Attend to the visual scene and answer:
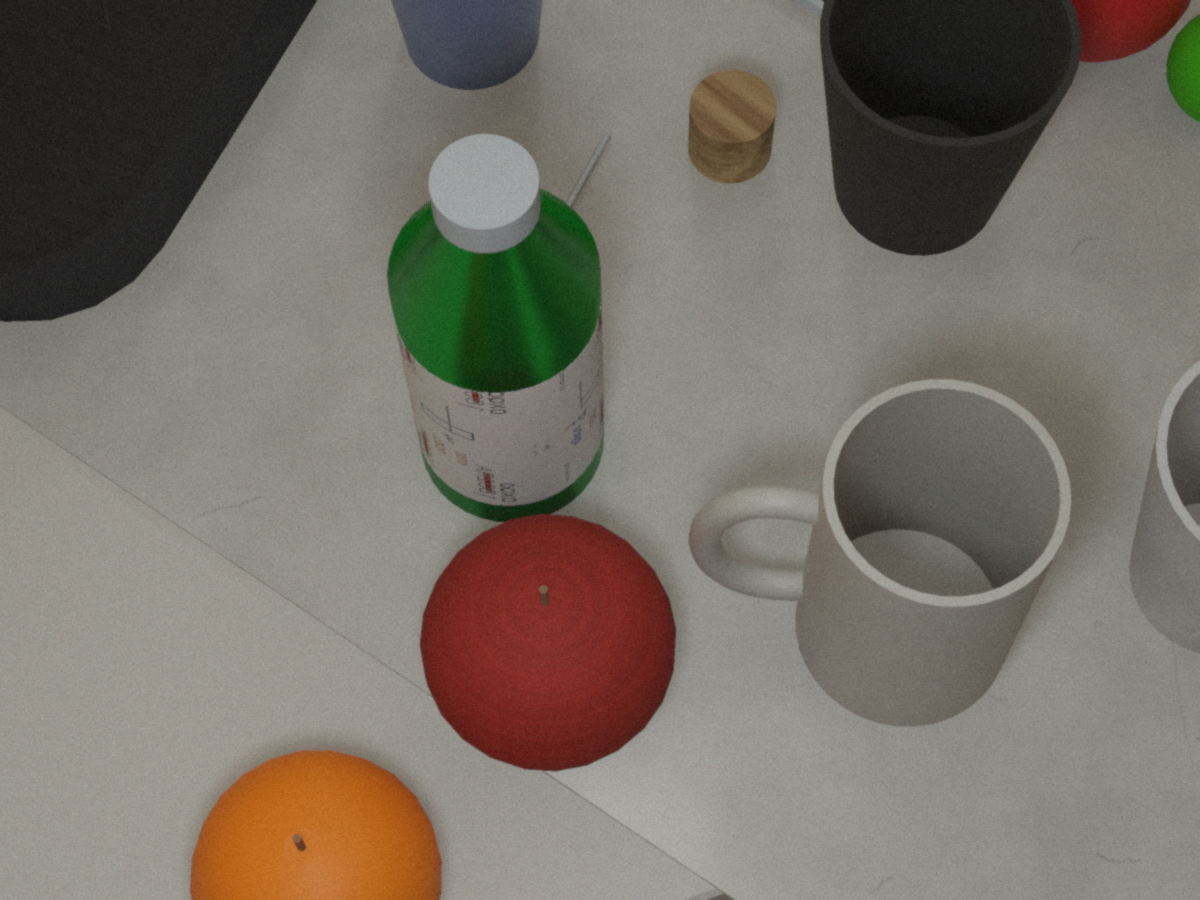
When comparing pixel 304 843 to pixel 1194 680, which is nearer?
pixel 304 843

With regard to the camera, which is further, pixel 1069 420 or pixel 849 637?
pixel 1069 420

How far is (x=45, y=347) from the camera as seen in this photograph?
77.5 centimetres

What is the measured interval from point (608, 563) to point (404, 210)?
189 mm

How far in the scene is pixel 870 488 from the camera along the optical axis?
0.700 meters

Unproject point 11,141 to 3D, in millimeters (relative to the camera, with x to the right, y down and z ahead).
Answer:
(-212, -111, 806)

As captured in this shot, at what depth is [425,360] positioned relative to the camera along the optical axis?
651mm

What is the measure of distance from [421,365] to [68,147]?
218 mm

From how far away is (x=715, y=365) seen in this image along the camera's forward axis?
0.769 metres

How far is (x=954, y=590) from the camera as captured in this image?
28.76 inches

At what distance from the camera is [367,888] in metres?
0.635

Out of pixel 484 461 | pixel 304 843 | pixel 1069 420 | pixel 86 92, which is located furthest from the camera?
pixel 86 92

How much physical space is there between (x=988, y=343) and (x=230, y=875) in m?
0.317

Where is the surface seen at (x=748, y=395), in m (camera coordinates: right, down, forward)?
(0.051, -0.019, 0.765)

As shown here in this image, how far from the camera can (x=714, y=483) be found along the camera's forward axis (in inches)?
29.58

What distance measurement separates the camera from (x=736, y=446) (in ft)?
2.483

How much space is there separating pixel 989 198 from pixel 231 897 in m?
0.337
